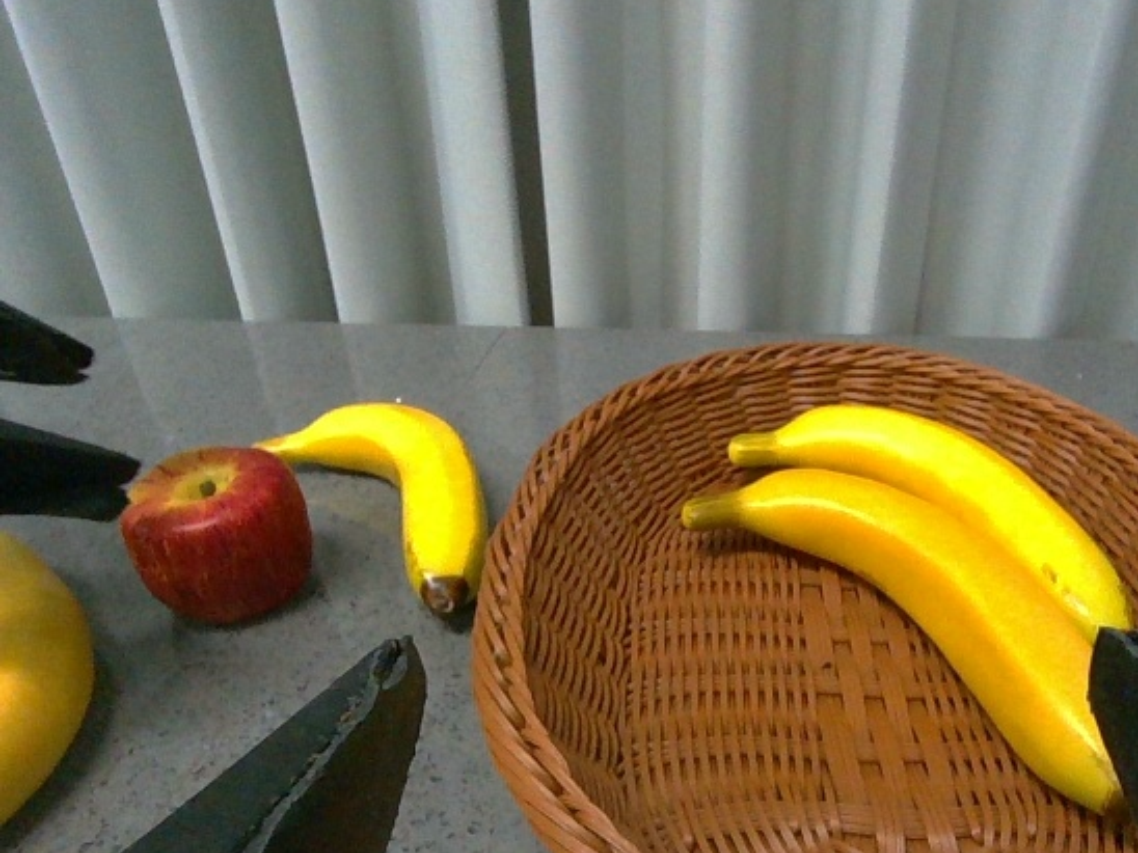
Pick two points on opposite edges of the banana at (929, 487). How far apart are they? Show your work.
True size ≈ 16.4 cm
Opposite edges: (792, 420), (1123, 584)
Size in pixels = sqrt((1123 - 792)^2 + (584 - 420)^2) = 369 px
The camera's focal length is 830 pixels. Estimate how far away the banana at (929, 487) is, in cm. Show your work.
Depth = focal length * true size / size in pixels = 830 * 16.4 / 369 = 36.9 cm
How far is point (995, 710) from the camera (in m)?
0.271
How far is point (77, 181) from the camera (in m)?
0.612
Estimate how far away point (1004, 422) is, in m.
0.388
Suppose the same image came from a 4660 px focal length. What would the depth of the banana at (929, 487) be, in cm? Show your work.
Depth = focal length * true size / size in pixels = 4660 * 16.4 / 369 = 207.1 cm
